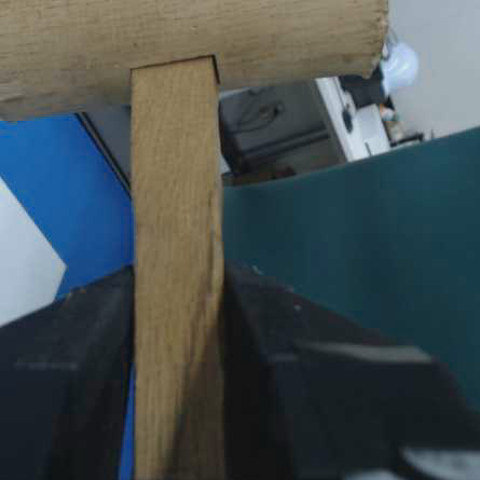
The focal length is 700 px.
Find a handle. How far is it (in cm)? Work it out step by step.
Location: (177, 197)
Edges: (134, 270), (222, 269)
Span in the image = sqrt((222 - 134)**2 + (270 - 269)**2) = 88 px
Real span ~ 1.8 cm
Depth = focal length * real span / span in the image = 700 * 1.8 / 88 = 14.3 cm
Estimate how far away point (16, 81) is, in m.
0.157
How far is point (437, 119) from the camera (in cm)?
206.4
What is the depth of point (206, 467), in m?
0.124
